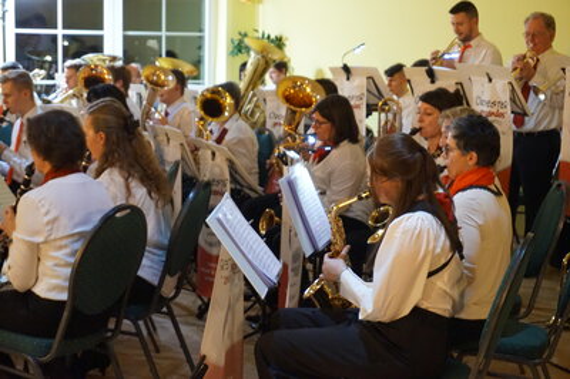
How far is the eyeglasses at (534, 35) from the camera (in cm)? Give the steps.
Edge pixels: (524, 35), (548, 35)
Real size ≈ 13.4 cm
Apparent size = 548 - 524 = 24 px
Focal length ≈ 1190 px
Depth = focal length × real size / apparent size = 1190 × 13.4 / 24 = 664.4 cm
